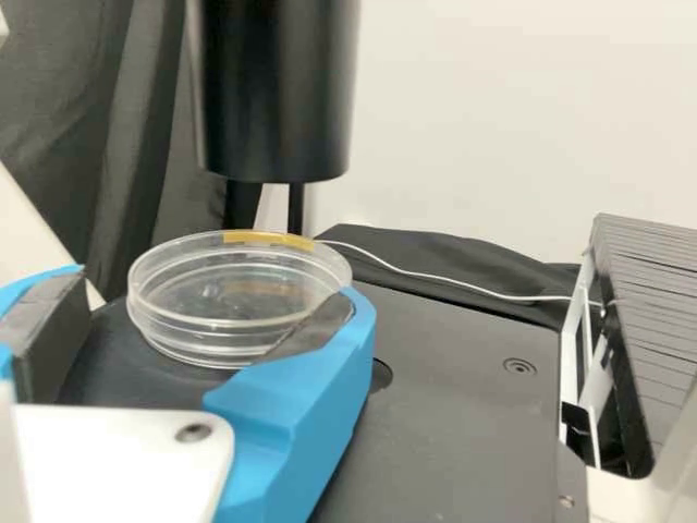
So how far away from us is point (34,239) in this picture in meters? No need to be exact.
0.21 m, roughly.
